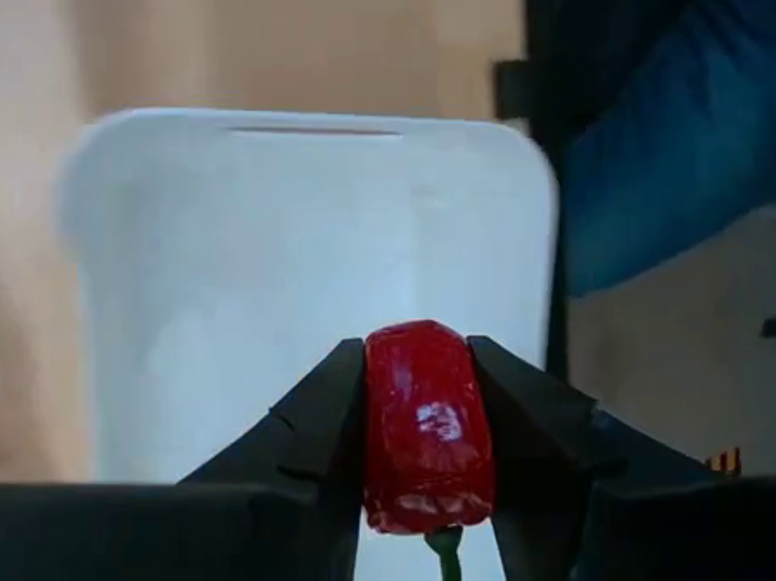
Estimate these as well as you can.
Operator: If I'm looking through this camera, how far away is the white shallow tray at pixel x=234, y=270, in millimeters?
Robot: about 229 millimeters
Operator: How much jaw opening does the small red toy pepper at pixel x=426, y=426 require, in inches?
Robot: about 0.7 inches
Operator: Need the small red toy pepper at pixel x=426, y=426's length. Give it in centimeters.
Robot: about 3.5 centimeters
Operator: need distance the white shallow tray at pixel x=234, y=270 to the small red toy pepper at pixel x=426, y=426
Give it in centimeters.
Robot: about 16.0 centimeters
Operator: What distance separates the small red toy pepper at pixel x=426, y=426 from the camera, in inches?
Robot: about 3.2 inches
